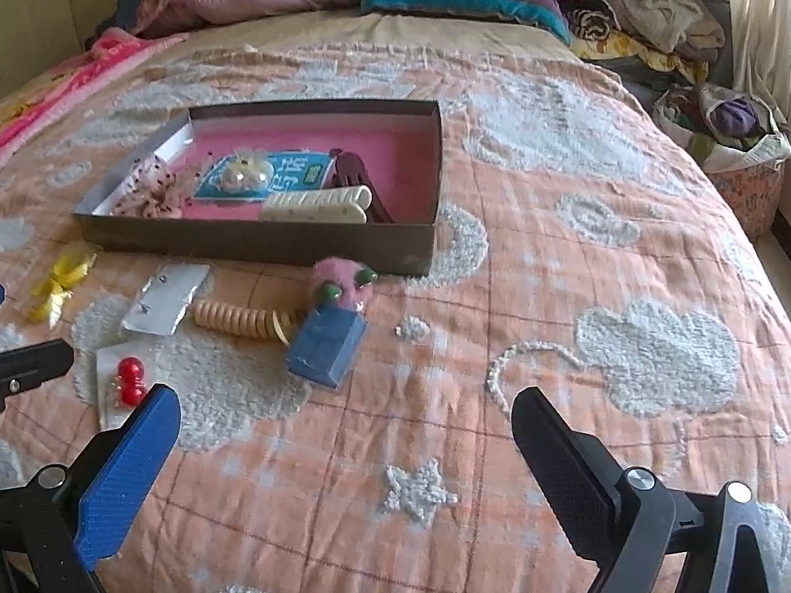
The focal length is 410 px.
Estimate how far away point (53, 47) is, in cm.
196.3
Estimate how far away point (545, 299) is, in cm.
24.7
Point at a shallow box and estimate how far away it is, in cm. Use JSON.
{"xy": [395, 137], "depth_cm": 41.2}
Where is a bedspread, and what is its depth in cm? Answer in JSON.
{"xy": [366, 539], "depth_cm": 16.1}
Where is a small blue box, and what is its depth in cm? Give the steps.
Position in the image: (321, 355)
Edges: (311, 381), (339, 308)
Span in pixels = √((339 − 311)² + (381 − 308)²) = 78 px
Real span ≈ 4.3 cm
Depth = focal length × real span ÷ span in pixels = 410 × 4.3 ÷ 78 = 22.6 cm
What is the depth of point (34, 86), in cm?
104.3
